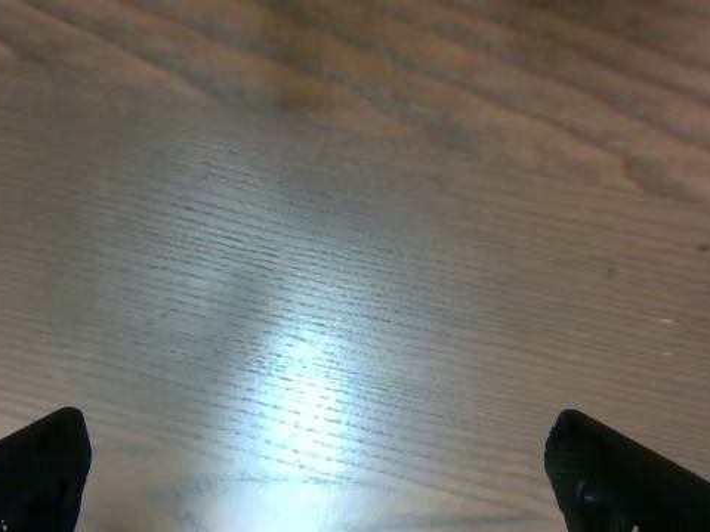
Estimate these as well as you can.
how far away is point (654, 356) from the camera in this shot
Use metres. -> 0.236 metres.
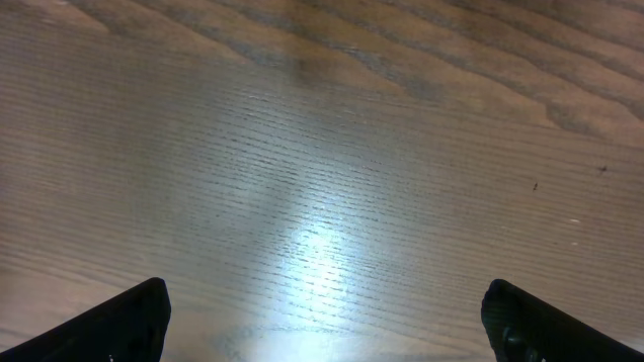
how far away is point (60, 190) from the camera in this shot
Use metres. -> 0.214 metres.
